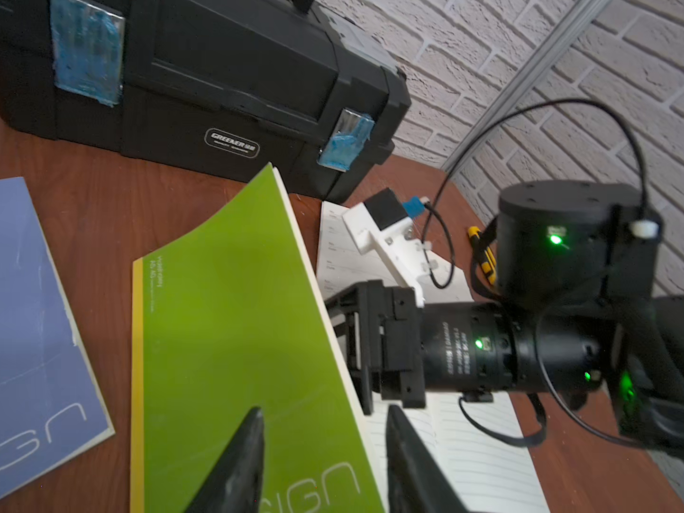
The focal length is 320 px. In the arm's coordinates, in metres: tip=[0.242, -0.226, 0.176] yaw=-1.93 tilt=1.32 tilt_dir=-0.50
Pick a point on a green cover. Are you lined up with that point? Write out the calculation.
Green cover: pixel (233, 312)
Spot straight below the gripper: (197, 511)
Error right in the picture ≈ -0.021 m (measured parallel to the ground, though from here the point appears right of the landing spot)
Error up in the picture ≈ 0.073 m
Picture right, in the arm's axes = (cos(yaw), sin(yaw)) = (cos(-1.93), sin(-1.93)) = (-0.352, -0.936)
Picture up, in the arm's axes = (-sin(yaw), cos(yaw)) = (0.936, -0.352)
Move = error right × picture right + error up × picture up = -0.021 × (-0.352, -0.936) + 0.073 × (0.936, -0.352) = (0.076, -0.006) m
New position = tip + move = (0.242, -0.226) + (0.076, -0.006) = (0.318, -0.232) m
Length of the move = √(0.076² + (-0.006)²) = 0.076 m
Lined up (within 0.02 m)? 0.076 ≥ 0.02, so no
